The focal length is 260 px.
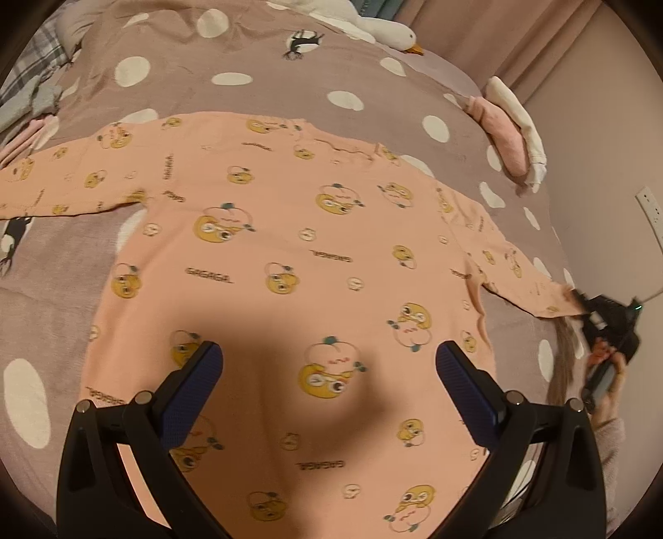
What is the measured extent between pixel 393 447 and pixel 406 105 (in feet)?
1.781

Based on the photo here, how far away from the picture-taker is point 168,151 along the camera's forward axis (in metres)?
0.202

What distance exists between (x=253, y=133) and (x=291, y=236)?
152mm

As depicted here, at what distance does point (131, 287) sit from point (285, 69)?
432mm

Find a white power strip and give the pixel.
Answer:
[651,211]

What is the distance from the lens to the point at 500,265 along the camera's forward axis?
0.309 m

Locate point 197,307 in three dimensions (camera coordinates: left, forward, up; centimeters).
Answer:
(9.0, 15.1, -2.4)

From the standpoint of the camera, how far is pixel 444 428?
0.559 feet

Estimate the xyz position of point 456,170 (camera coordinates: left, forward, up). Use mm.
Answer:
(-224, 394, 182)

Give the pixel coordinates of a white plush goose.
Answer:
(389,32)

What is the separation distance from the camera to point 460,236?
0.297 meters

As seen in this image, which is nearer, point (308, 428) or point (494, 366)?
point (308, 428)

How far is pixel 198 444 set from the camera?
0.111 metres

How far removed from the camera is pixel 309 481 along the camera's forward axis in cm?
12.2

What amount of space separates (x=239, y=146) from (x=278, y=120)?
8.0 cm

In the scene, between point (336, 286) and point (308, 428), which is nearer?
point (308, 428)

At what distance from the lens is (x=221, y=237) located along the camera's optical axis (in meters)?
0.182

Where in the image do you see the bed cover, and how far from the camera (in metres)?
(289, 83), 0.340 metres

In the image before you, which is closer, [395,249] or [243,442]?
[243,442]

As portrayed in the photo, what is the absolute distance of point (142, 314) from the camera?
0.438 feet
